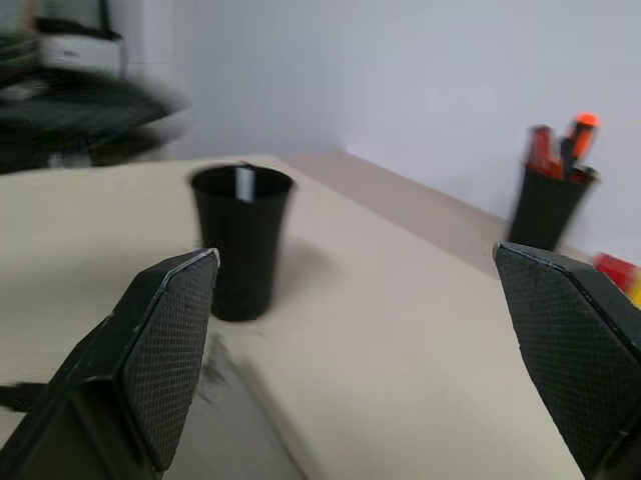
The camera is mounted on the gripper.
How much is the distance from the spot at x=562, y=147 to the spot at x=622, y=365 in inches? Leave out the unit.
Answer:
19.1
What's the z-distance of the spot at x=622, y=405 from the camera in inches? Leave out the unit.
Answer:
2.4
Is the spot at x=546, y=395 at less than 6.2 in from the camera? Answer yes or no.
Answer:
Yes.
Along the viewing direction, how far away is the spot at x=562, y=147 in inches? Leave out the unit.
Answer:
18.1
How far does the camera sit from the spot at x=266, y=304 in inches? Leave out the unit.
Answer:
12.8
